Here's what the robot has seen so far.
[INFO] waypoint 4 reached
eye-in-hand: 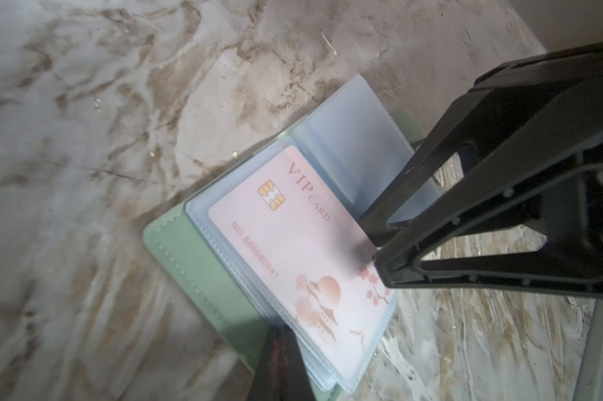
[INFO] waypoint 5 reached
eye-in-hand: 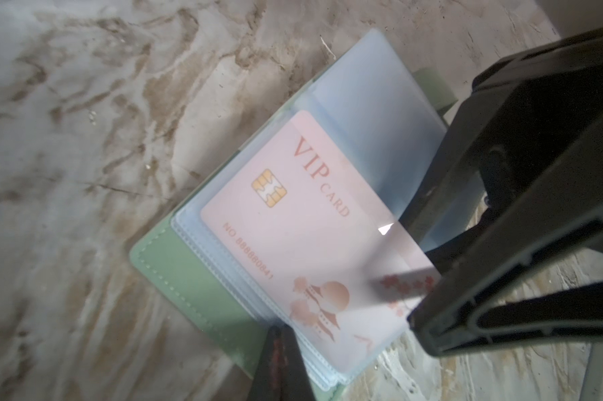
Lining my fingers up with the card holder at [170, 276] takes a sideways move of 4.1 centimetres to the left.
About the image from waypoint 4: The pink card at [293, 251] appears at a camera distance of 10.0 centimetres.
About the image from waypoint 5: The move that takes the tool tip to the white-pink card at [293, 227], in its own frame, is 0.6 centimetres to the right, 4.5 centimetres up and 1.2 centimetres forward.
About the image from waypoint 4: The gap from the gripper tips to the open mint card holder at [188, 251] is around 5.1 centimetres.
